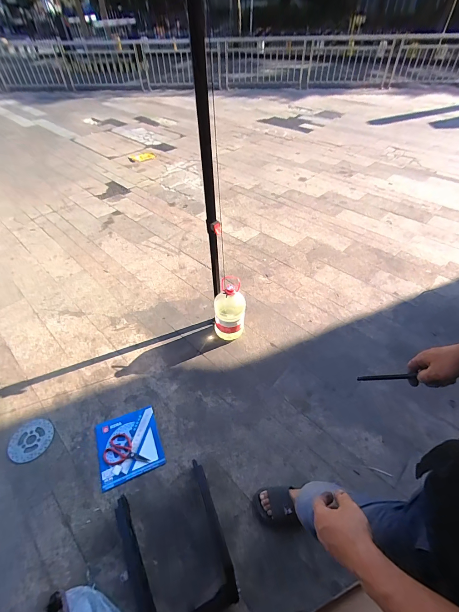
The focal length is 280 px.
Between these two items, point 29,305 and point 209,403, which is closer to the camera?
point 209,403

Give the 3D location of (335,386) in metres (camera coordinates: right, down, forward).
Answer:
(0.483, 0.367, 1.289)

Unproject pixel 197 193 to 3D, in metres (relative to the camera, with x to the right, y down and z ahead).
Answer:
(-0.286, -1.009, 2.533)

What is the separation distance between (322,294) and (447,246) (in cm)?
98.8

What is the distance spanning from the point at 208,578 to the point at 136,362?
866mm

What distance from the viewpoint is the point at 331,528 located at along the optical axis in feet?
1.33

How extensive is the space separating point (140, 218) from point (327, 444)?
2006 mm

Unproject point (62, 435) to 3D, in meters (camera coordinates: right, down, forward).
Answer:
(-0.682, 0.530, 1.161)

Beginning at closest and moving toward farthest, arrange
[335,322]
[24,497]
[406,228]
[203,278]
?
[24,497] → [335,322] → [203,278] → [406,228]

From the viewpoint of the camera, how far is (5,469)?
3.560 ft

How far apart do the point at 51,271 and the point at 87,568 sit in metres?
1.56

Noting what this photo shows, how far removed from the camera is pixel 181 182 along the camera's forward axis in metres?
2.65

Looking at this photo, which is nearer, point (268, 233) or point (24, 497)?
point (24, 497)

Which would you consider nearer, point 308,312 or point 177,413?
point 177,413

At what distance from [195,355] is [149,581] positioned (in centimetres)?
81.7

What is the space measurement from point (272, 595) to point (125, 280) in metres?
1.58

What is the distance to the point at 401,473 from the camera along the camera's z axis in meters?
1.03

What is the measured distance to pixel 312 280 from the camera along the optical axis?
1.78 meters

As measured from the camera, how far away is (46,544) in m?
0.94

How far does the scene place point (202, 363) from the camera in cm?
138.9

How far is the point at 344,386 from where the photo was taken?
1.29 metres

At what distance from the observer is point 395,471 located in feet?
3.42

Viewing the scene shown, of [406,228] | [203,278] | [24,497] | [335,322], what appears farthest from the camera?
[406,228]
